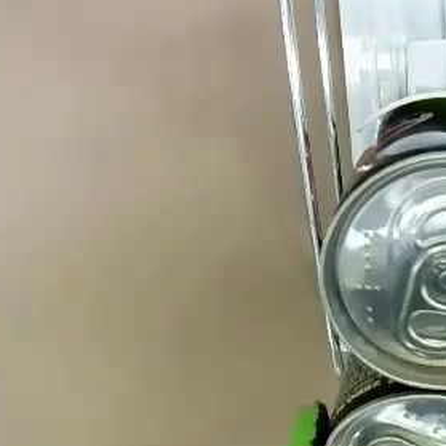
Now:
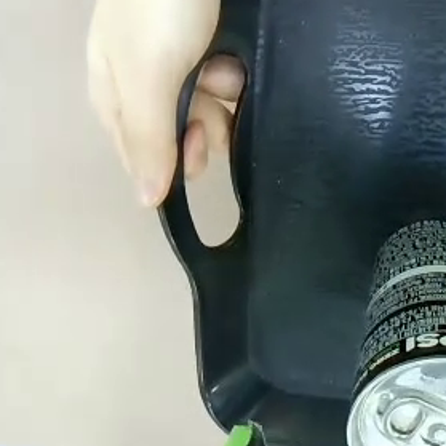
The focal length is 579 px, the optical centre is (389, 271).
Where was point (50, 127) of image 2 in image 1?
out of view
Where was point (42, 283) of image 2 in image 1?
out of view
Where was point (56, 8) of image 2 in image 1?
out of view
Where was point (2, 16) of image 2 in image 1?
out of view
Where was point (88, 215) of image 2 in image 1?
out of view
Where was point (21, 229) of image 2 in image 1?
out of view
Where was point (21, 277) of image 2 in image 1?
out of view
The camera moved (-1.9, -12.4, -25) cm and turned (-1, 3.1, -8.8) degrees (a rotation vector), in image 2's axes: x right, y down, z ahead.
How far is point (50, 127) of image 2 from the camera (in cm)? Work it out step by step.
Same point in image 1: out of view, so can't triangulate
Depth ≈ 40.6 cm
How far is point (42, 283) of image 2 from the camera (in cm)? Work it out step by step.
Same point in image 1: out of view, so can't triangulate
Depth ≈ 46.6 cm
